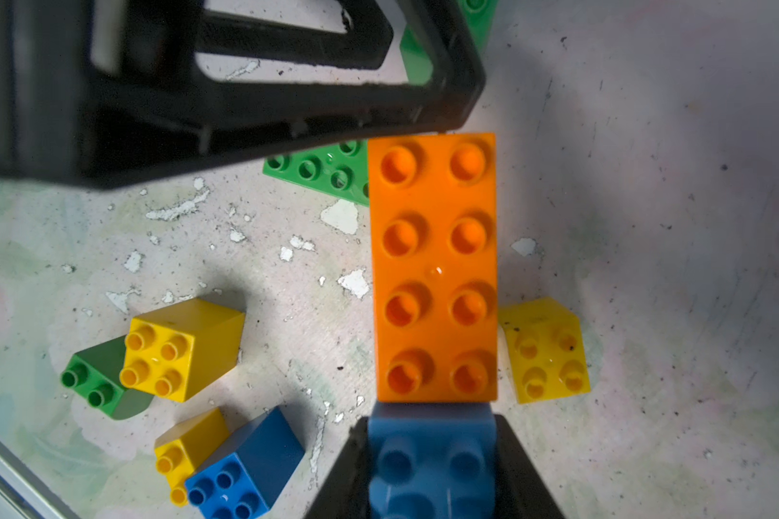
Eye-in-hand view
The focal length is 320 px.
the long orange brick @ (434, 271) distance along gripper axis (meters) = 0.008
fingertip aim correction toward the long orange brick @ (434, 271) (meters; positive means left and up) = (-0.002, 0.045)
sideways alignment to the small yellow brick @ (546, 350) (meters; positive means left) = -0.052
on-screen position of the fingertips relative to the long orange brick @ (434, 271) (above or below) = below
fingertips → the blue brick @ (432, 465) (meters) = 0.017
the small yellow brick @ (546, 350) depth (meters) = 0.141
